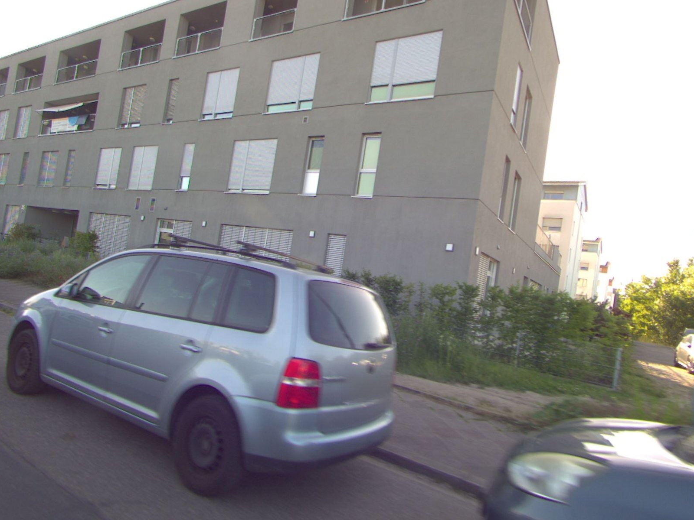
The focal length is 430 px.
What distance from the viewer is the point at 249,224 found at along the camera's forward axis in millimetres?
19660

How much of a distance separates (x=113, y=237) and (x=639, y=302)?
4424 cm

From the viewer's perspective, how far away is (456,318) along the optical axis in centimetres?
1121

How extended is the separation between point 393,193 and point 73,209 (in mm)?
23230

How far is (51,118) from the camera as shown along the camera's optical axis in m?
32.8

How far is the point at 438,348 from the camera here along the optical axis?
8231 mm

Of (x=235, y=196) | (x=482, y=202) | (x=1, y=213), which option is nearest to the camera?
(x=482, y=202)

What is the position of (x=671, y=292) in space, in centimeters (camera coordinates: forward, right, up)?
(3972, 3077, -301)

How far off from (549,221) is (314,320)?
46.0 metres

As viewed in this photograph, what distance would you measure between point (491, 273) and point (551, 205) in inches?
1203

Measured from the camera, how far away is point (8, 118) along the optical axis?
35.5 m

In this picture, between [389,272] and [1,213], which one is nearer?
[389,272]

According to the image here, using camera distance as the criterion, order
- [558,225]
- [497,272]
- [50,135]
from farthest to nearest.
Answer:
[558,225] > [50,135] > [497,272]

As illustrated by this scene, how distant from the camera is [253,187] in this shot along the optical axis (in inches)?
781

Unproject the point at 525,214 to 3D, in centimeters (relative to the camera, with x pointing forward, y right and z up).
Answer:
(2067, 868, 214)

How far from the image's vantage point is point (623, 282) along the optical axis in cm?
4317

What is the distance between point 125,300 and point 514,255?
1850 centimetres

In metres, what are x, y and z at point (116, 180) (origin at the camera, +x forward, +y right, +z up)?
(25.97, -13.68, 4.54)

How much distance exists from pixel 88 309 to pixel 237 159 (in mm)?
17874

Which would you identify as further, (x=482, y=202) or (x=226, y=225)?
(x=226, y=225)

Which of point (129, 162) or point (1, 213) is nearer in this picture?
point (129, 162)

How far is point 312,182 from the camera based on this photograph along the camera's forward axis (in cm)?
1817

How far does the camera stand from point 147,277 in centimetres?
367
